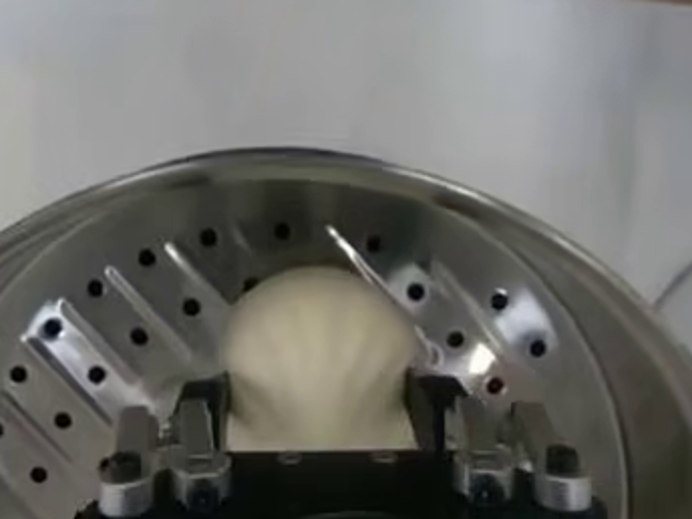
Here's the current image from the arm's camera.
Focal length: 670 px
Question: Please determine how far apart the perforated tray at pixel (75, 383) and the point at (228, 232) are.
Answer: approx. 0.083 meters

Question: Distance of the perforated tray at pixel (75, 383) from the lens?
Answer: approx. 0.247 meters

Question: How far away from the viewer does the point at (515, 180) sit?
Answer: approx. 0.404 meters

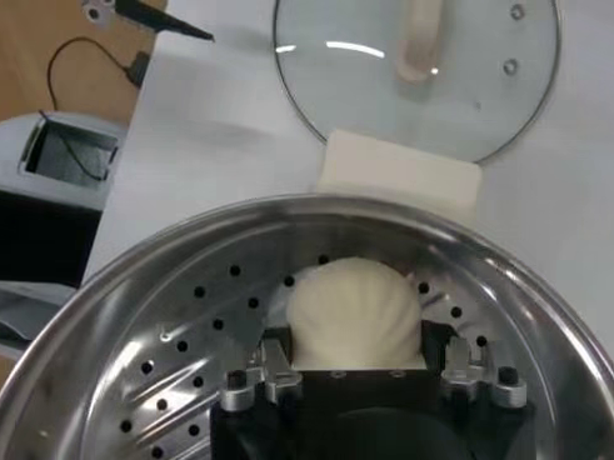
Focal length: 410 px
Question: Please determine how far apart the point at (580, 251) and the point at (301, 275) are.
Answer: approx. 0.292 meters

Question: Distance of the point at (198, 45) from the lens?
Answer: approx. 0.425 meters

Question: How far away from the viewer does the point at (263, 98) sit?
Answer: approx. 0.411 meters

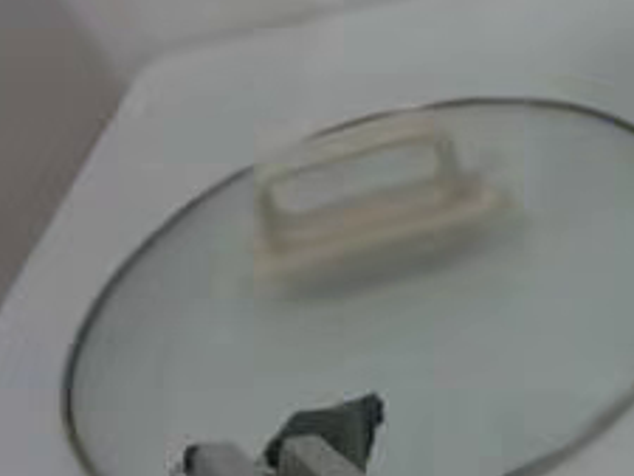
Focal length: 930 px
Question: Please determine how far apart the point at (23, 145) and the cover at pixel (390, 271) are.
Answer: approx. 0.472 meters

Question: Distance of the cover at pixel (390, 271) from the lens?
Answer: approx. 0.409 meters

Question: How far away from the viewer does the point at (300, 18) sit?
Answer: approx. 0.700 meters

